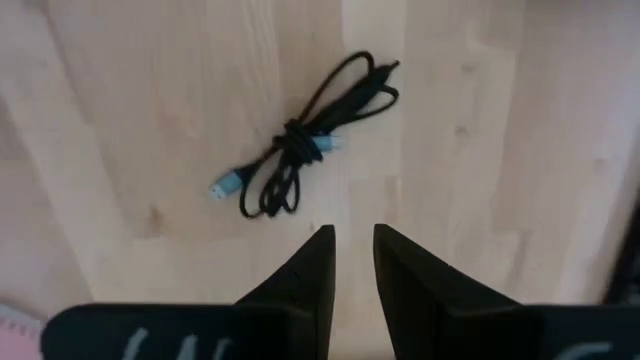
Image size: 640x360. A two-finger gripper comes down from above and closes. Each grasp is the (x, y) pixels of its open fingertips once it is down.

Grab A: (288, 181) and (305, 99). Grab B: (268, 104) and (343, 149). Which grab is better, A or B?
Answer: B

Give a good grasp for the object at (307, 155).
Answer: [[277, 107], [330, 157]]

